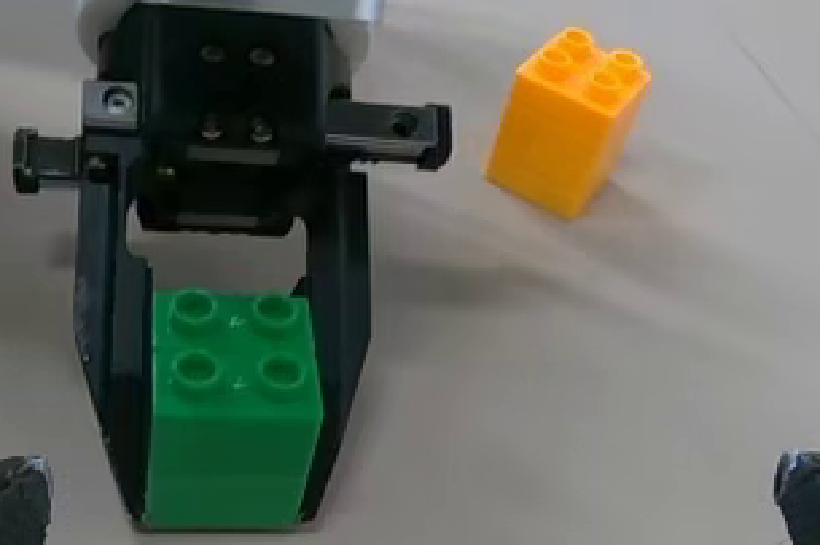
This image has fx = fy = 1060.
For a person standing opposite the camera and facing it, which side of the green cube at (x=235, y=387) is the small yellow-orange studded plastic cube at (x=576, y=97) on from their point of view, left or right? left
If x increases rightward in the image, is the image x of the green cube at (x=235, y=387) minus the image x of the small yellow-orange studded plastic cube at (x=576, y=97) positive or negative? negative
